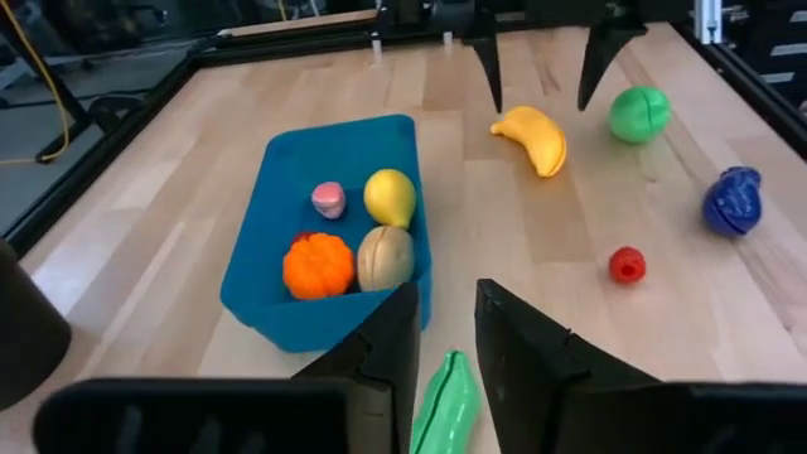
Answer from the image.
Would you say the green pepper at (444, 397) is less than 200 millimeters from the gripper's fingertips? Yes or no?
yes
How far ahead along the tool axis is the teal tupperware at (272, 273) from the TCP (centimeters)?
18.1 centimeters
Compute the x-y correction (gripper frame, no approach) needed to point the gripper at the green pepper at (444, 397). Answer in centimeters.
0.9 centimeters to the right, then 9.8 centimeters down
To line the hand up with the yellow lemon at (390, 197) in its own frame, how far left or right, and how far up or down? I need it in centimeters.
2.4 centimeters to the left, then 2.9 centimeters down
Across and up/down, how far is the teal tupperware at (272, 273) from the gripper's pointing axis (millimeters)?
112 millimeters to the left, then 79 millimeters down
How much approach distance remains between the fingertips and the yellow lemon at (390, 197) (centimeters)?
21.5 centimeters
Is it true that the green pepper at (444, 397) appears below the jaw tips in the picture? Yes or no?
yes
